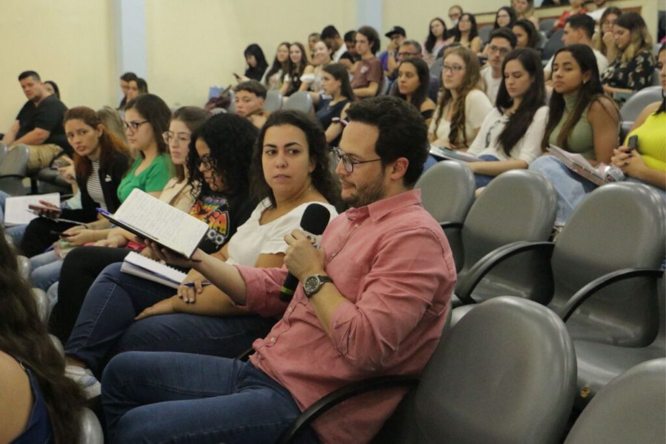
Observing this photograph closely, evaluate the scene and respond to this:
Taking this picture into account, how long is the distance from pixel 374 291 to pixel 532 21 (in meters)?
6.49

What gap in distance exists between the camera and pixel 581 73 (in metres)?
3.32

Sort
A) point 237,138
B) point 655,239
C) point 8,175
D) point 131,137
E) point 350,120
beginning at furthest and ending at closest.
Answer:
point 8,175 > point 131,137 > point 237,138 > point 655,239 > point 350,120

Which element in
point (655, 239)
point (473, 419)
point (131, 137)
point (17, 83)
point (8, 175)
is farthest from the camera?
point (17, 83)

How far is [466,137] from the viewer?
419 cm

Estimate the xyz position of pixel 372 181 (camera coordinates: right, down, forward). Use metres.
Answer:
(0.09, -0.09, 1.67)

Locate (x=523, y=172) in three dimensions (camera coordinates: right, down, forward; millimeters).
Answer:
(719, -187, 2701)

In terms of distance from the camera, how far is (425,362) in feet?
5.17

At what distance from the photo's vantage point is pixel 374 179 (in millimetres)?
1667

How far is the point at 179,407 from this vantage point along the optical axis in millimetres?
1529

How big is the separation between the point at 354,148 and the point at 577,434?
2.67 feet

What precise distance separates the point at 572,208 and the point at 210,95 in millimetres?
6395

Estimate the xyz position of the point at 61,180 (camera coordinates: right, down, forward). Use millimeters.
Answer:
(-2291, -348, 6051)

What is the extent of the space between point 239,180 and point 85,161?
1512 millimetres

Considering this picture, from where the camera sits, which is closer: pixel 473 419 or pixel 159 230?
pixel 473 419

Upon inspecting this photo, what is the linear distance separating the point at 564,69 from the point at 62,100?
21.5 ft

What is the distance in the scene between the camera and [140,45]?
8609mm

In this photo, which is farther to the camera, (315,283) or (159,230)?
(159,230)

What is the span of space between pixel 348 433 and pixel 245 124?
1.46m

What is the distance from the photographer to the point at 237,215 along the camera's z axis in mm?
2543

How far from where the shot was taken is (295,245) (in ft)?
5.36

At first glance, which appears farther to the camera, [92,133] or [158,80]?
[158,80]

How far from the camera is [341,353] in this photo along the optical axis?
1486 millimetres
